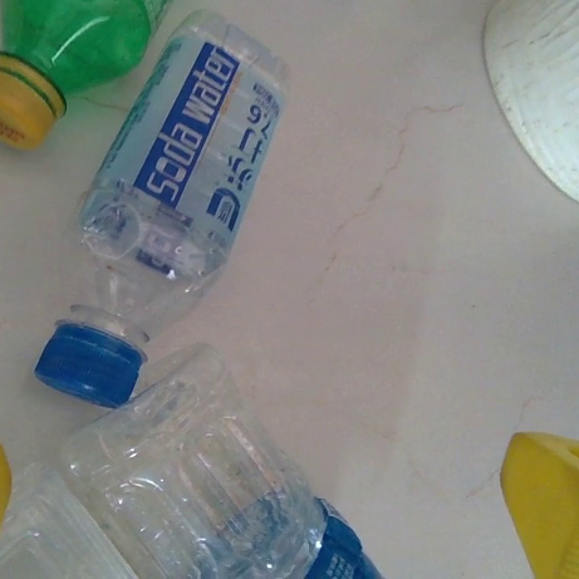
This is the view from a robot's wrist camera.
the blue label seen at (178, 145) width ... 1.6 centimeters
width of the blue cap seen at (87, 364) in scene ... 2.1 centimeters
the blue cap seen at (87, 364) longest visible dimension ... 3.0 centimeters
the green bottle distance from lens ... 17.8 centimeters
